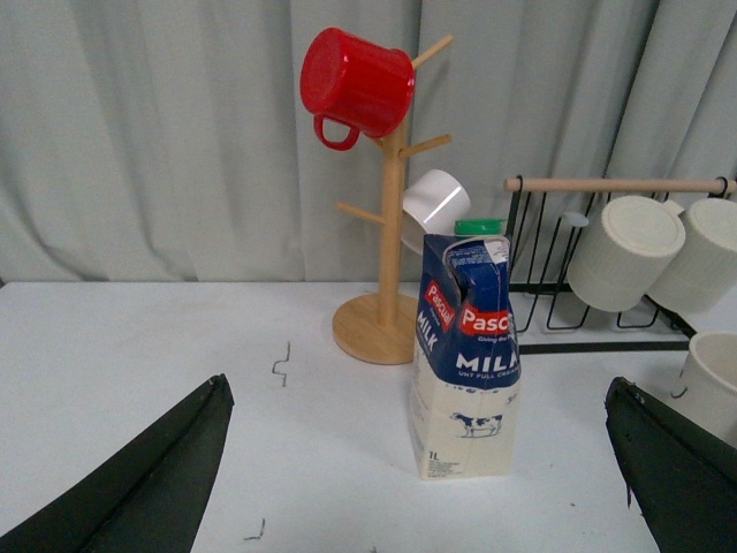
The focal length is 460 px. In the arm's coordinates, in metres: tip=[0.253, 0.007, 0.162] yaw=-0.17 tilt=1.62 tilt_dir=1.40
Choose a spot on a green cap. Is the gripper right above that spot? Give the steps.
Green cap: at (481, 229)
Spot straight below the gripper: below the picture
Offset right in the picture ≈ 0.066 m
Offset up in the picture ≈ 0.196 m
Picture right, in the arm's axes = (cos(yaw), sin(yaw)) = (cos(-0.17), sin(-0.17)) = (0.986, -0.169)
Picture up, in the arm's axes = (-sin(yaw), cos(yaw)) = (0.169, 0.986)
Move = offset right · picture right + offset up · picture up = 0.066 · (0.986, -0.169) + 0.196 · (0.169, 0.986) = (0.098, 0.182) m
Target = tip + move = (0.253, 0.007) + (0.098, 0.182) = (0.351, 0.189) m
Distance to move = √(0.098² + 0.182²) = 0.207 m
Lined up (within 0.02 m)? 0.207 ≥ 0.02, so no
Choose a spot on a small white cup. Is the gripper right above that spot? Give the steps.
Small white cup: at (435, 201)
Spot straight below the gripper: below the picture
Offset right in the picture ≈ 0.063 m
Offset up in the picture ≈ 0.370 m
Picture right, in the arm's axes = (cos(yaw), sin(yaw)) = (cos(-0.17), sin(-0.17)) = (0.986, -0.169)
Picture up, in the arm's axes = (-sin(yaw), cos(yaw)) = (0.169, 0.986)
Move = offset right · picture right + offset up · picture up = 0.063 · (0.986, -0.169) + 0.370 · (0.169, 0.986) = (0.125, 0.354) m
Target = tip + move = (0.253, 0.007) + (0.125, 0.354) = (0.378, 0.361) m
Distance to move = √(0.125² + 0.354²) = 0.375 m
Lined up (within 0.02 m)? 0.375 ≥ 0.02, so no
